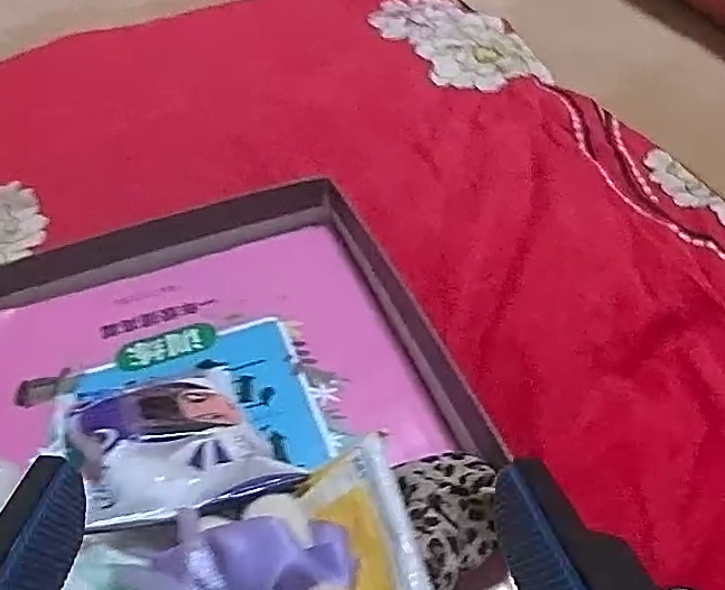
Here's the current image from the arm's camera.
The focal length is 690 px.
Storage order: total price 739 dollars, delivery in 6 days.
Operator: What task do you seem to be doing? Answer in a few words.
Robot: Handling items in a box
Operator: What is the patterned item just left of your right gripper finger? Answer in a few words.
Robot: A leopard-print item
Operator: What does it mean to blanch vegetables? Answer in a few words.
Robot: Boil briefly, then chill in ice water
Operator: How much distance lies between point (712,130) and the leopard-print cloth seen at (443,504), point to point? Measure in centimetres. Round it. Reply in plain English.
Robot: Looks like 37 centimetres.
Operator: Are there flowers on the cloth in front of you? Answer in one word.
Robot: Yes
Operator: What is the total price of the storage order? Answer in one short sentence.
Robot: The total price is 739 dollars.
